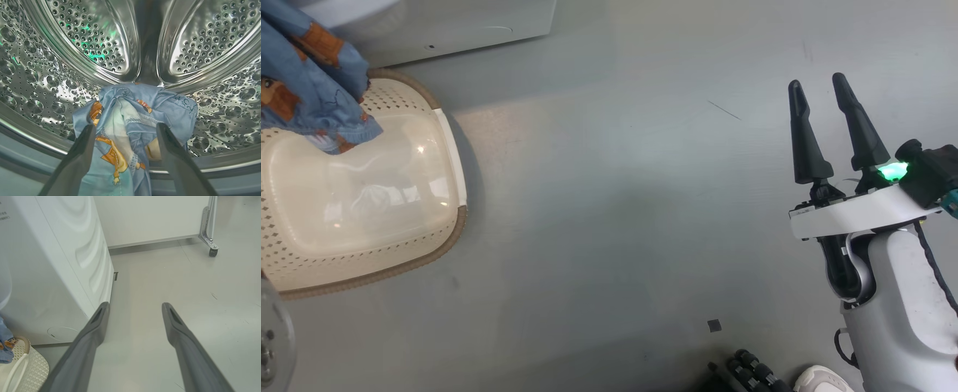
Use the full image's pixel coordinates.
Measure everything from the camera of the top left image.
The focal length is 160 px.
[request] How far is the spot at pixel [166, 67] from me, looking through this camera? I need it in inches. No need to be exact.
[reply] 14
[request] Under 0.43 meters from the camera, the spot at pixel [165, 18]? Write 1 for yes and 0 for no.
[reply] 1
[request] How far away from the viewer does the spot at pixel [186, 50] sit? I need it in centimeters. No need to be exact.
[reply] 33
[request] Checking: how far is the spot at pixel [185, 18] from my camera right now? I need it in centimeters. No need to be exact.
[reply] 29
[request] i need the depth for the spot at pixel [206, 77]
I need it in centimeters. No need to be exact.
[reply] 32
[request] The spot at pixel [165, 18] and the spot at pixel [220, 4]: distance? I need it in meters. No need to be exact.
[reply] 0.09
